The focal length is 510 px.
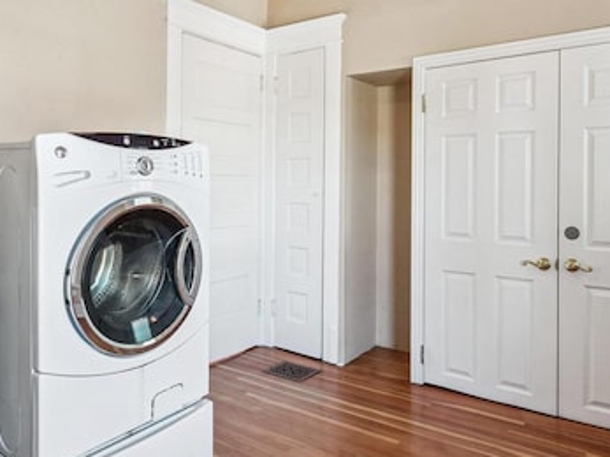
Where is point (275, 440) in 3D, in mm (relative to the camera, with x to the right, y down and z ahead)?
(-146, 979, 2442)

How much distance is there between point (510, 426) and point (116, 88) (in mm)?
2666

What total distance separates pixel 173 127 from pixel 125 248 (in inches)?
54.5

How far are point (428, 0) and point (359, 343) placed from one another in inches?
89.5

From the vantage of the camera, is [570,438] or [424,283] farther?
[424,283]

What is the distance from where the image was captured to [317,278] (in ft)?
11.4

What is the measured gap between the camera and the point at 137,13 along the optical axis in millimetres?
2728

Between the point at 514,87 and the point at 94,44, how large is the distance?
2214 mm

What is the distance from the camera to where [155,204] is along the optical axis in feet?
5.68

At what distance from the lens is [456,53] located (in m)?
2.82

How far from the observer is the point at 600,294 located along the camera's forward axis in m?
2.56

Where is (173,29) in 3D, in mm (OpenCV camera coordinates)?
(-790, -1193, 2909)

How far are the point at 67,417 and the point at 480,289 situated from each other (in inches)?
84.9

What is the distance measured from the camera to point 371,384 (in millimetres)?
3126

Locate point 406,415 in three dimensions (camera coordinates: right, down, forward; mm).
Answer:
(516, 951, 2713)

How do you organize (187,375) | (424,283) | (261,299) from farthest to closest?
1. (261,299)
2. (424,283)
3. (187,375)

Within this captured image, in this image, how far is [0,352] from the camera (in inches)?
63.6

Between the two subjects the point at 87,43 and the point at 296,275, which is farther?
the point at 296,275

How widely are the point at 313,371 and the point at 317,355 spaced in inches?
8.2

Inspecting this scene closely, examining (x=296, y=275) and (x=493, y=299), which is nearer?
(x=493, y=299)

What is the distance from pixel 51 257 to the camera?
4.81 feet

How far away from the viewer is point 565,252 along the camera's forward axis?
2618 millimetres

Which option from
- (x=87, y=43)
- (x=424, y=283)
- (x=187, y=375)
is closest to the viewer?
(x=187, y=375)
